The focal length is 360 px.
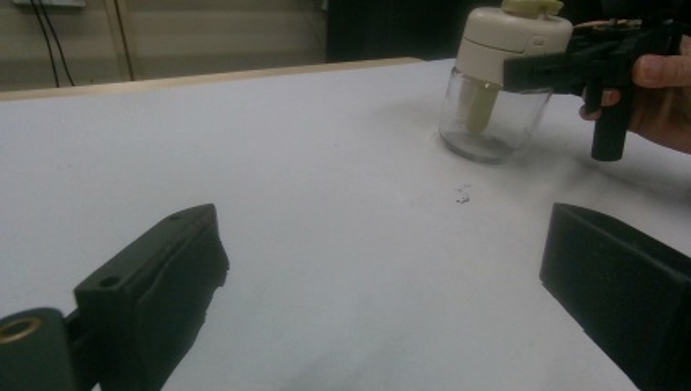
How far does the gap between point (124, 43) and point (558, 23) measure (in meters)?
1.425

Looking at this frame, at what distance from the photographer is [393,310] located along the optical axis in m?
0.170

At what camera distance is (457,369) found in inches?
5.87

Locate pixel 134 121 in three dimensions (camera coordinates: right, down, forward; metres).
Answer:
(-0.180, -0.064, 0.299)

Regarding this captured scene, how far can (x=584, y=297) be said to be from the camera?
0.077 metres

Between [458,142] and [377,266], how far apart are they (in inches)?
6.78

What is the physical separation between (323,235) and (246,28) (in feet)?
5.144

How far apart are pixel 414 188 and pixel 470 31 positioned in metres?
0.137

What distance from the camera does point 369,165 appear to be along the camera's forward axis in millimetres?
286

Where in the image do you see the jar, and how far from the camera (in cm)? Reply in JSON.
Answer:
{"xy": [496, 114], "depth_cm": 29.1}

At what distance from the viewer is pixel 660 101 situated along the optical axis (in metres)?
0.283

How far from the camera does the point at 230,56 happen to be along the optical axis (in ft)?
5.050

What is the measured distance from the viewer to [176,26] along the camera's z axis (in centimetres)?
133.9

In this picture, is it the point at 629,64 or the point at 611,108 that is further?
the point at 611,108

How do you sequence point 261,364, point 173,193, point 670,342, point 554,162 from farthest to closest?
point 554,162 > point 173,193 > point 261,364 > point 670,342

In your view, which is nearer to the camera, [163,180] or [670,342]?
[670,342]

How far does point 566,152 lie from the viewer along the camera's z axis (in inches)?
14.24

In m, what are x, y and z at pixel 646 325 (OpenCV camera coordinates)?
(0.054, 0.023, 0.063)
